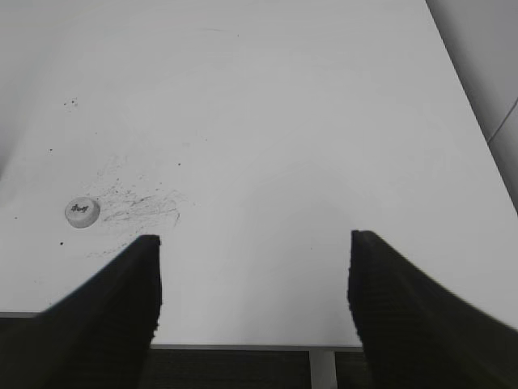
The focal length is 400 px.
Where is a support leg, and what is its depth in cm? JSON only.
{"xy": [323, 369], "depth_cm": 93.7}
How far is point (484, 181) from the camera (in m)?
0.426
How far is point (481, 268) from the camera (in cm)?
36.9
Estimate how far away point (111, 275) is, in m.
0.092
